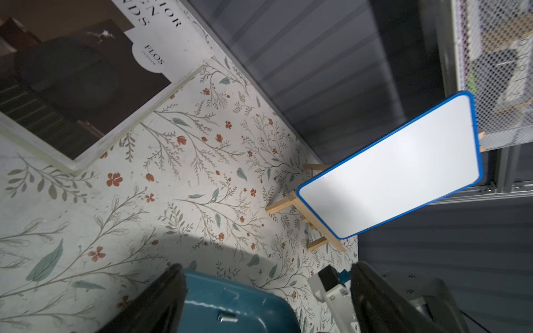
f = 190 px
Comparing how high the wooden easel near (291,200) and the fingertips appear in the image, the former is higher.
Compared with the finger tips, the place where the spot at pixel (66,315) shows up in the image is lower.
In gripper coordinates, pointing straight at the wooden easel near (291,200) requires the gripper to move down.
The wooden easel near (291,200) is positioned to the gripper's right.
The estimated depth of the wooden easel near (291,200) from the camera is 14 inches.
